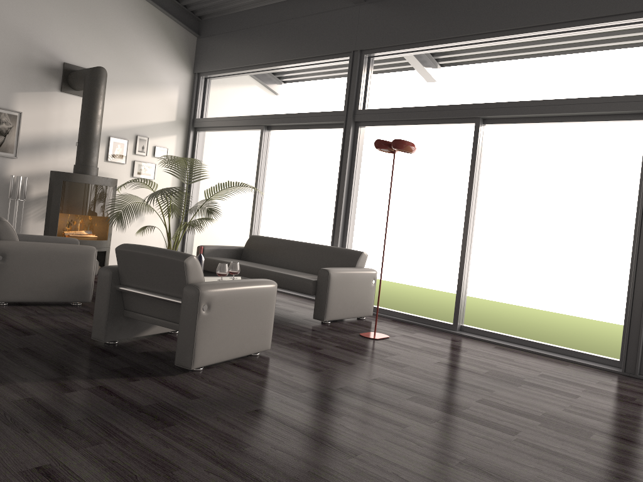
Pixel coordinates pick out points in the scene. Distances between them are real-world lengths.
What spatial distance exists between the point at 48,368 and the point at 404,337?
3.06 metres

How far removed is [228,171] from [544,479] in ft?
25.5

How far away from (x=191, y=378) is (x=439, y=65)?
20.5ft

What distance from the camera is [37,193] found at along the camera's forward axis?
282 inches

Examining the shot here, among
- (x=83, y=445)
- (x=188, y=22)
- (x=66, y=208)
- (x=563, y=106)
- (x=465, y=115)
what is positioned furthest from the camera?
(x=188, y=22)

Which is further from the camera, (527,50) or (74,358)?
(527,50)

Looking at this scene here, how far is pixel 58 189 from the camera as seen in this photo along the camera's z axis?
6.74m

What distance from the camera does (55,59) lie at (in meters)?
7.18

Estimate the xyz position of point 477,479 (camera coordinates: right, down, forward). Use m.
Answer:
(0.66, 1.10, 2.35)

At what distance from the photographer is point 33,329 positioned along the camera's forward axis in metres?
4.00

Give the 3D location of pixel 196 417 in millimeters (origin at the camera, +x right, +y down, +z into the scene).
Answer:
(-606, 959, 2691)

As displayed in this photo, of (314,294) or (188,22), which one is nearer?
(314,294)

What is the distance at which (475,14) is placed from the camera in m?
5.70

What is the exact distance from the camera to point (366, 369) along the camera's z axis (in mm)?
3899

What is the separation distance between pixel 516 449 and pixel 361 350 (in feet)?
6.08

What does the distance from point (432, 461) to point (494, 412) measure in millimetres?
940

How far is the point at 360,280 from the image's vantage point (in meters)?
5.73

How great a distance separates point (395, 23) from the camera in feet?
20.8

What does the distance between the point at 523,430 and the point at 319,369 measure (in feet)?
4.44

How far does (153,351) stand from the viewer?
379 cm

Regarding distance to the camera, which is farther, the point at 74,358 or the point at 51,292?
the point at 51,292

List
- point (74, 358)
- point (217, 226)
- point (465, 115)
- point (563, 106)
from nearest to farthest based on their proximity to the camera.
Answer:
1. point (74, 358)
2. point (563, 106)
3. point (465, 115)
4. point (217, 226)

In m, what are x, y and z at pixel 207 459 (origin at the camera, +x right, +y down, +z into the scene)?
(-0.46, 0.98, 2.27)
